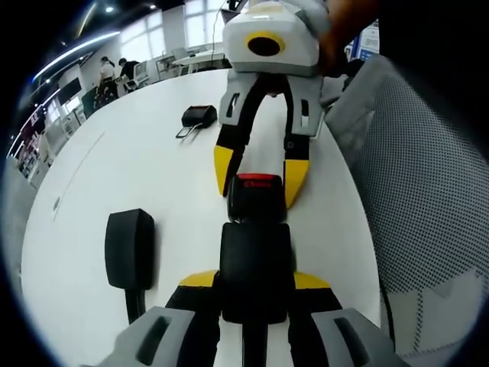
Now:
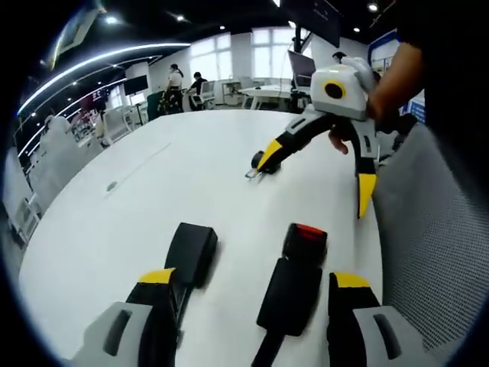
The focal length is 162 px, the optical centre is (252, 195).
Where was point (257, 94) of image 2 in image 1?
[192, 62]
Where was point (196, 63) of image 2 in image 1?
[127, 48]
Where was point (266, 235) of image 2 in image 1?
[209, 198]
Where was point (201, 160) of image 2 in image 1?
[131, 137]
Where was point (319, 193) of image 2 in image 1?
[266, 136]
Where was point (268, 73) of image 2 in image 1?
[203, 40]
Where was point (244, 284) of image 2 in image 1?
[196, 268]
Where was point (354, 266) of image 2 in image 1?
[330, 212]
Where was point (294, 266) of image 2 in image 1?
[248, 230]
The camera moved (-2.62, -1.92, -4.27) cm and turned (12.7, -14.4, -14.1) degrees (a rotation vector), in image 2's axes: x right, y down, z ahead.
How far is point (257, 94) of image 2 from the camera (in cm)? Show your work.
Same point in image 1: (192, 62)
Lens distortion: too large to triangulate
Estimated depth ≈ 172.1 cm
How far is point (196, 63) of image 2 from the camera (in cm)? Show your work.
Same point in image 1: (127, 48)
Lens distortion: too large to triangulate
Estimated depth ≈ 342.7 cm
